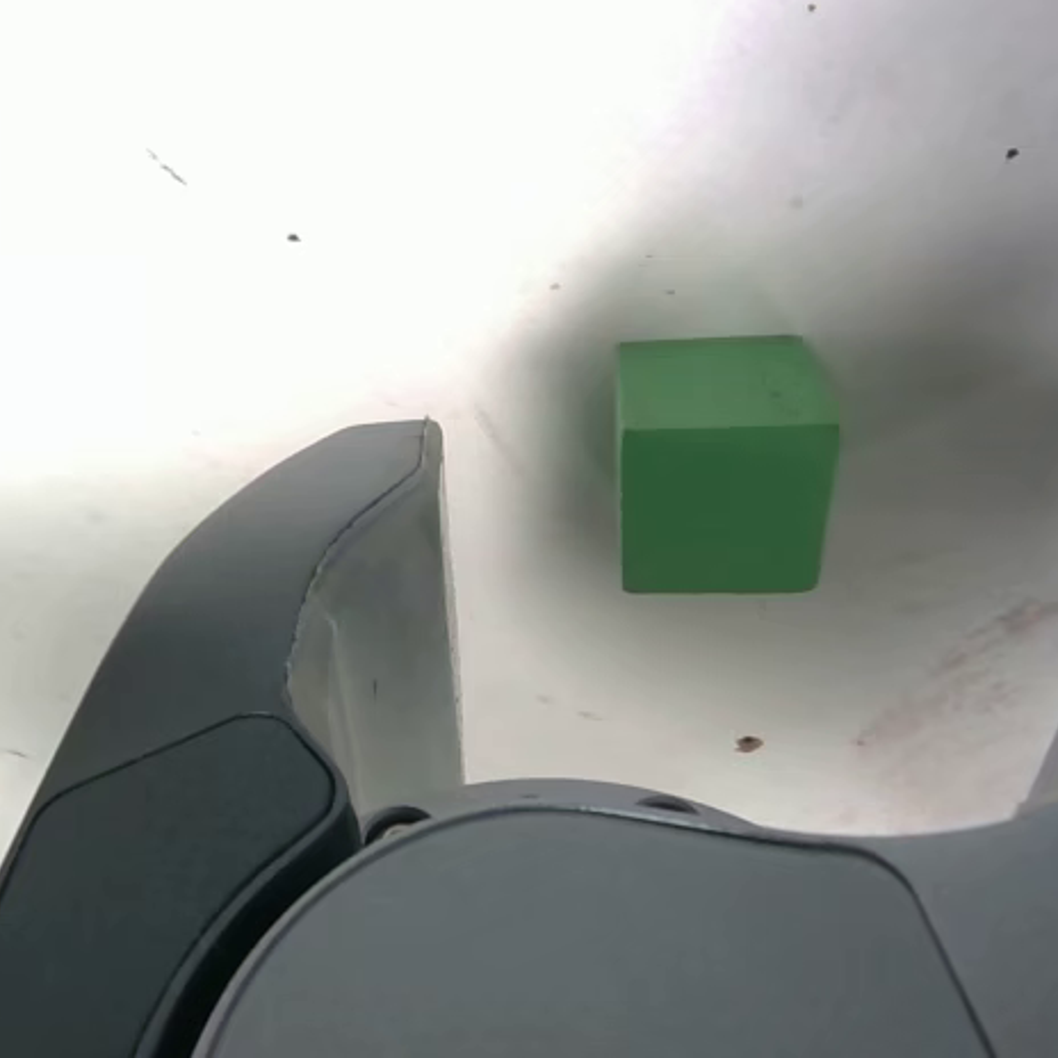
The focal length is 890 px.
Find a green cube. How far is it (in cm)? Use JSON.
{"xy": [726, 461], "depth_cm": 16.8}
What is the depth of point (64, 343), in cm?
22.0
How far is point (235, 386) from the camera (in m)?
0.220
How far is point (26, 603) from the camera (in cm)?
27.6
